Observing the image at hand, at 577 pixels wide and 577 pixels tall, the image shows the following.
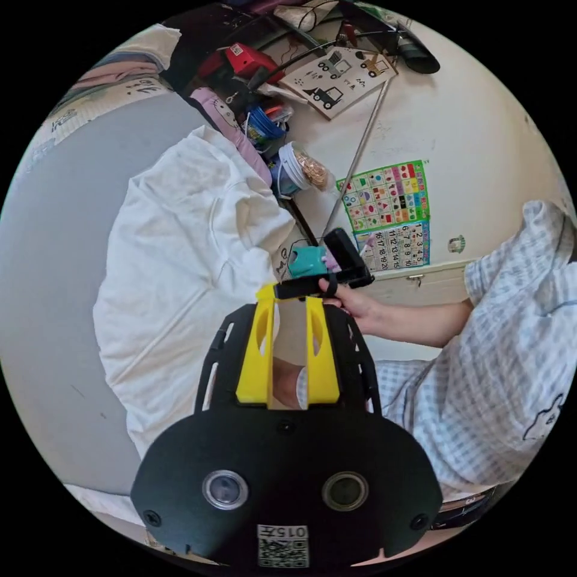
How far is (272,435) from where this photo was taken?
4.3cm

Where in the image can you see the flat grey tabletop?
[54, 240]

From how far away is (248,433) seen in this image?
1.69 inches

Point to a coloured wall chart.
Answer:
(390,210)
